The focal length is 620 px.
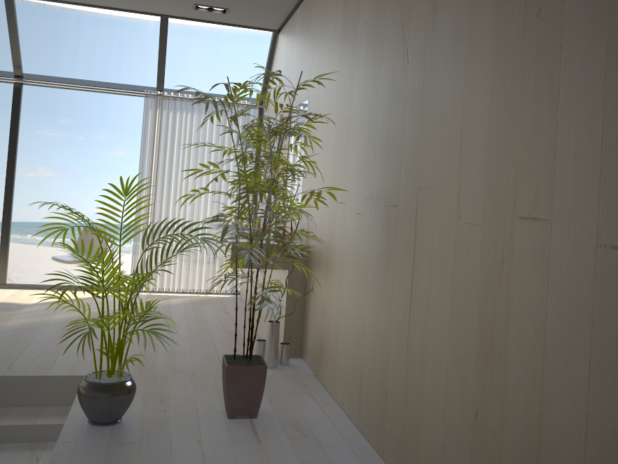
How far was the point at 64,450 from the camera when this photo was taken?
265 centimetres

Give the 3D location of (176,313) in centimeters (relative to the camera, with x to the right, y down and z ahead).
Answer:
(-117, 72, 562)

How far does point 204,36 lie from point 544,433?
53.2 ft

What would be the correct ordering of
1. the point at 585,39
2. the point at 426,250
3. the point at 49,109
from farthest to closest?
the point at 49,109 > the point at 426,250 > the point at 585,39

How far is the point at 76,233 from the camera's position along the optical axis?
52.9ft

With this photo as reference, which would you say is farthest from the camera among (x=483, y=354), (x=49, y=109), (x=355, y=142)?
(x=49, y=109)

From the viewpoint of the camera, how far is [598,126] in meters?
1.46

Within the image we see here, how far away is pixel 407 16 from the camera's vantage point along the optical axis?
2700 millimetres

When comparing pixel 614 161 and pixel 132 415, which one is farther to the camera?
pixel 132 415

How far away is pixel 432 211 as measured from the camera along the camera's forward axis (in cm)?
236

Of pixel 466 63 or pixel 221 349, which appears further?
pixel 221 349

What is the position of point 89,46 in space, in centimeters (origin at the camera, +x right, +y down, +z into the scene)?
(-568, -479, 1586)

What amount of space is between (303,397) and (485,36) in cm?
225

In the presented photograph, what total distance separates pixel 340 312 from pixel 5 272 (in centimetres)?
426

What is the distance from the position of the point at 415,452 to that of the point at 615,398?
3.84ft

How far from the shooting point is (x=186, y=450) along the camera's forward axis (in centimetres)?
273

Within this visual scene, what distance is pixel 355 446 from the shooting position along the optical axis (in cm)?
287

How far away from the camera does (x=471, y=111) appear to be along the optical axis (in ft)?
6.86

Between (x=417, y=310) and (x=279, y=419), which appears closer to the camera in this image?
(x=417, y=310)

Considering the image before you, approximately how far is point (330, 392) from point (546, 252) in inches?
86.6

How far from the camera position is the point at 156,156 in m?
6.46

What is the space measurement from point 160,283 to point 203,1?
9.49ft

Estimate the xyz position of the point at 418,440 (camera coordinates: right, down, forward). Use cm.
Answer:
(41, 78, 241)
